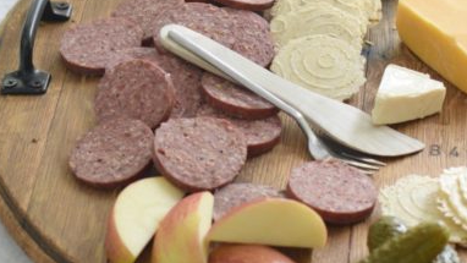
Estimate how far from the lens the silver fork seen at <302, 122> is. A rough figure will do. Write numbers in words. -> One hundred twenty-one centimetres
